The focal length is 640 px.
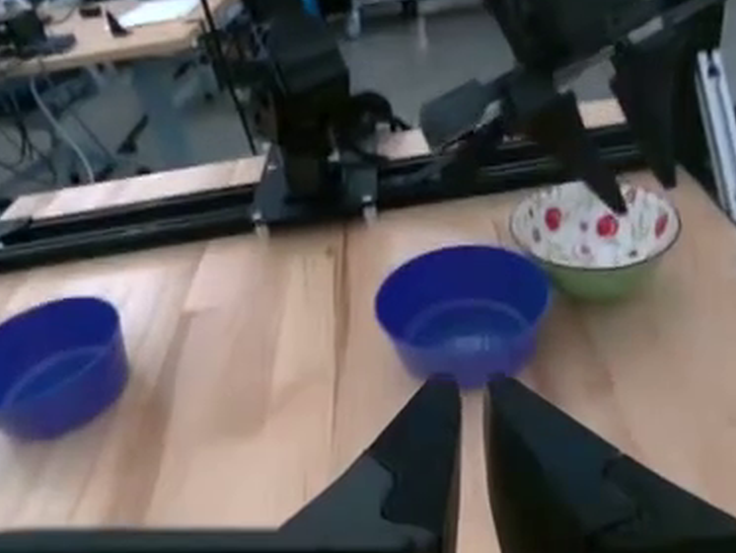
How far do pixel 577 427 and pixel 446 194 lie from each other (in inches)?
22.63

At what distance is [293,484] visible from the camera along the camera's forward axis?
0.390 meters

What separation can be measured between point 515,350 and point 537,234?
141mm

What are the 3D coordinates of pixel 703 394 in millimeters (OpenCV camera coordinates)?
(212, 74, 384)

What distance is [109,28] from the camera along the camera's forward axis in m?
1.982

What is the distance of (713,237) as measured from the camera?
514 millimetres

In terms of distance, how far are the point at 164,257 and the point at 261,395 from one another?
25.2 cm

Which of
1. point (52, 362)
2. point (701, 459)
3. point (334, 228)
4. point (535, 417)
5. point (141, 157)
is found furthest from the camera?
point (141, 157)

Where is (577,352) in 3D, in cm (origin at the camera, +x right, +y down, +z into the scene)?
(14.6, 5.3, 43.5)

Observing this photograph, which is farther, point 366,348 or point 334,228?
point 334,228

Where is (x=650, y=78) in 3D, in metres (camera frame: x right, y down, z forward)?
(0.145, -0.102, 0.321)

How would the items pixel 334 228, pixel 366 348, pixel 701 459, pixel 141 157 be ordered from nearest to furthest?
pixel 701 459
pixel 366 348
pixel 334 228
pixel 141 157

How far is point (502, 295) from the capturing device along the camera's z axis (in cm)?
48.1

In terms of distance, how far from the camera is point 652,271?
17.52 inches

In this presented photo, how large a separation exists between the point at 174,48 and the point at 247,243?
137.6 centimetres

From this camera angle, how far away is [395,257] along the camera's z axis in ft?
1.883

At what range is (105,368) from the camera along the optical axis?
472 millimetres

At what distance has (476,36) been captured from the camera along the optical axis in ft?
13.480

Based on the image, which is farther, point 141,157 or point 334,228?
point 141,157

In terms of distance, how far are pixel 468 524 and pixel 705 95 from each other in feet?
1.458

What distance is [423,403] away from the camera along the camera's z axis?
0.300 feet

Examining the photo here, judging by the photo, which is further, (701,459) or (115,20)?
(115,20)

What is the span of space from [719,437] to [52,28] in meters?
2.343
